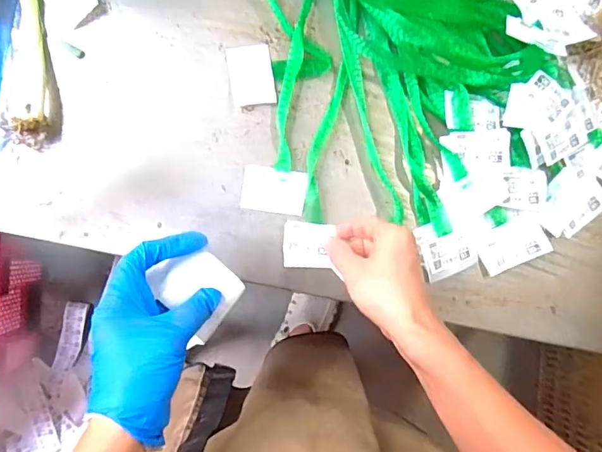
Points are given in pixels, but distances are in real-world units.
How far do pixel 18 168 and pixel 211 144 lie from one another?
180mm

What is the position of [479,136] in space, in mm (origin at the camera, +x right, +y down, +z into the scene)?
(163, -82, 450)

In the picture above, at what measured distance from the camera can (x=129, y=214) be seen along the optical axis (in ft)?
1.433

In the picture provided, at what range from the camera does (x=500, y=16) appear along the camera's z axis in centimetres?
47.7

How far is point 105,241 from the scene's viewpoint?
428 millimetres

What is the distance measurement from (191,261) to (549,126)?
1.179ft

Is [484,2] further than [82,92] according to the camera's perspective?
Yes

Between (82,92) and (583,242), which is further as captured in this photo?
(583,242)

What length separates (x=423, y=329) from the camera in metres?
0.352

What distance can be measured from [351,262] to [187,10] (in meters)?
0.286

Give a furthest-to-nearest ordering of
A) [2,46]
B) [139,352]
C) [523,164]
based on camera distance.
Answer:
[523,164]
[2,46]
[139,352]

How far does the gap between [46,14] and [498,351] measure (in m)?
1.322

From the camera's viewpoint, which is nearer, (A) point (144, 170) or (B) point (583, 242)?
(A) point (144, 170)

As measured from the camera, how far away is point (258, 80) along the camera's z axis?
454 mm

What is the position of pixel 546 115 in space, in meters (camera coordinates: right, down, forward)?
(0.231, -0.104, 0.467)

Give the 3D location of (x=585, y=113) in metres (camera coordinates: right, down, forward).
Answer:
(0.284, -0.113, 0.500)

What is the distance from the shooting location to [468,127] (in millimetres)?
451

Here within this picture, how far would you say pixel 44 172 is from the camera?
16.71 inches

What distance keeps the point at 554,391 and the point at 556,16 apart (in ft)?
3.625

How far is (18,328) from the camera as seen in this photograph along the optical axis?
43.62 inches

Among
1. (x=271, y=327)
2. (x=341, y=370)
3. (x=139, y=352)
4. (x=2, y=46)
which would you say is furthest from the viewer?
(x=271, y=327)

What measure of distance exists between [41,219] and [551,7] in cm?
54.5

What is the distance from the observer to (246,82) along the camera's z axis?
17.82 inches
